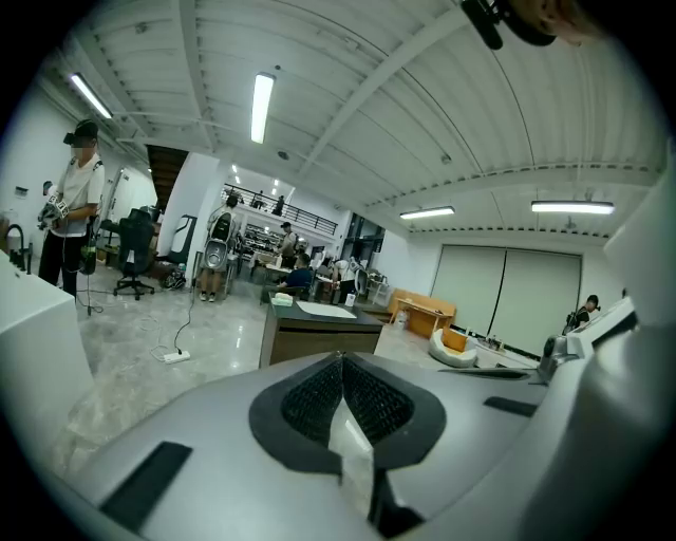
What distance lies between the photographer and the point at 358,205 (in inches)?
150.32

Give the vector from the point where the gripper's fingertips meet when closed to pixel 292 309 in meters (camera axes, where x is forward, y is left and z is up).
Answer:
(0.822, 0.306, -0.153)

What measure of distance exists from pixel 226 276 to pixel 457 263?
5.376m

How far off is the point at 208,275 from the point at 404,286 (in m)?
4.871

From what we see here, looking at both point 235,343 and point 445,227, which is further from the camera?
point 445,227

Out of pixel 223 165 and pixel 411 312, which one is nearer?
pixel 223 165

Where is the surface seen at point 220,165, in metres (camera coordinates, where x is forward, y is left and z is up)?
(2.274, 2.326, 2.112)

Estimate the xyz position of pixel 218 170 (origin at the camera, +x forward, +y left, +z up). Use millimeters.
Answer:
(2278, 2351, 1997)

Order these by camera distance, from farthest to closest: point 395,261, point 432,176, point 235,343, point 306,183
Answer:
1. point 395,261
2. point 306,183
3. point 432,176
4. point 235,343

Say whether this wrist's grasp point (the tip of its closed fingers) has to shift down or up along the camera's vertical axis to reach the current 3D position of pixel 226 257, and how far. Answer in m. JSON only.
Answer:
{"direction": "up", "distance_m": 0.334}

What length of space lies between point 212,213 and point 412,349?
4112 millimetres

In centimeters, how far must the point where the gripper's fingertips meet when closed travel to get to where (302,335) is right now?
82.9

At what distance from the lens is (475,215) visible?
102.62 inches

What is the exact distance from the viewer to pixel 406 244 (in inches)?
196.26

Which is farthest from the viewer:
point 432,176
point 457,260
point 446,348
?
point 457,260

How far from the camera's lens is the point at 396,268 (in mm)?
5125

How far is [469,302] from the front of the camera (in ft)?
10.543

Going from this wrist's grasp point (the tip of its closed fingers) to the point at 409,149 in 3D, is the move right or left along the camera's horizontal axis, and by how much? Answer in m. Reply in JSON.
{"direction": "right", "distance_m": 0.903}

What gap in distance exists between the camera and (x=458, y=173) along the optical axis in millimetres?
1784

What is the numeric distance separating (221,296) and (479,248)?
5.824 meters

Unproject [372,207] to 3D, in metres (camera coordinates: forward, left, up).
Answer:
(3.747, -0.767, 1.674)

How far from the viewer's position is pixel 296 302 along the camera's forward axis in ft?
3.578

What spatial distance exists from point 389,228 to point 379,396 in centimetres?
480.0

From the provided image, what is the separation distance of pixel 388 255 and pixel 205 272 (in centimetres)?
518.5

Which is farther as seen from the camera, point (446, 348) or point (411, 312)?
point (411, 312)

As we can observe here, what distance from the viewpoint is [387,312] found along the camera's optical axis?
4511 millimetres

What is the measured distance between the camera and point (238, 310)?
2300mm
